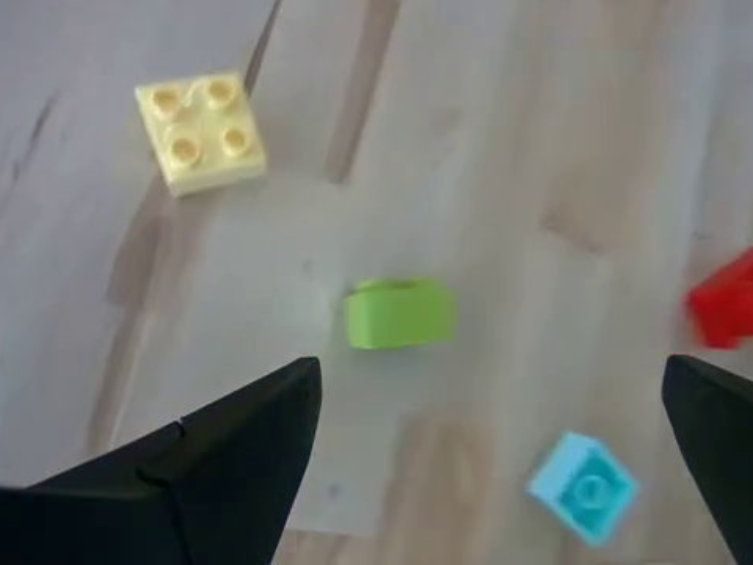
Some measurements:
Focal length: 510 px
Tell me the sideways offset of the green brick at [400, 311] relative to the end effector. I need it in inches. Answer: Left by 1.1 in
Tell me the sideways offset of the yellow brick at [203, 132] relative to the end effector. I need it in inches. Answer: Left by 3.5 in
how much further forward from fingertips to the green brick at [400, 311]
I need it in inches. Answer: About 2.4 in
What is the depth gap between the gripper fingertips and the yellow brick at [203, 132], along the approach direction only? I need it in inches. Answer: About 2.9 in
